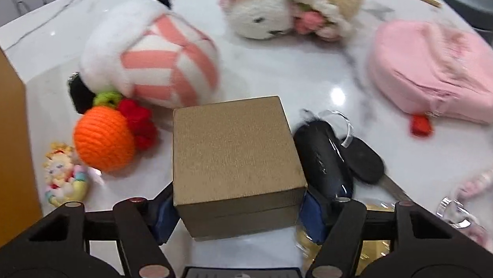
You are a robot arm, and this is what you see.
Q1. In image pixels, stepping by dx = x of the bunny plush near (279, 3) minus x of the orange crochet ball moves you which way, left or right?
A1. Right.

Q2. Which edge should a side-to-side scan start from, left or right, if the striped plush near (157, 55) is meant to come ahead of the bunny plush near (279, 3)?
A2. Left.

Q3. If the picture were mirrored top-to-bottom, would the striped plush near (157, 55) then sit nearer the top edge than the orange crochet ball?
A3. No.

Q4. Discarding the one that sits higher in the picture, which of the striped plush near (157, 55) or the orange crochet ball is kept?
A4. The orange crochet ball.

